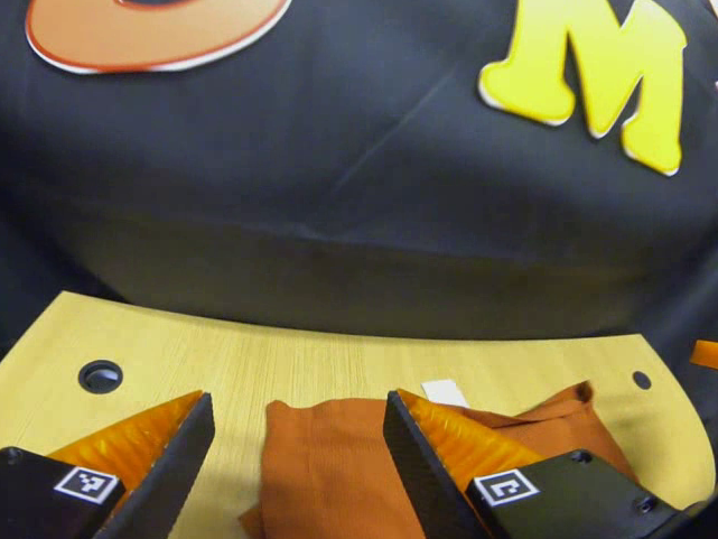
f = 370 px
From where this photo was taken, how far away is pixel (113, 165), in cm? It's 28.7 cm away.
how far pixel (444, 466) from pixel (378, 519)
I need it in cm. They're about 26.7 cm apart.
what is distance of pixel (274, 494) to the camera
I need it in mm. Depth: 272 mm.
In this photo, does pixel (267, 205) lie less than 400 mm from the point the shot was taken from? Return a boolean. true
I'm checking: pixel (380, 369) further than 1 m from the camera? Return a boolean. false
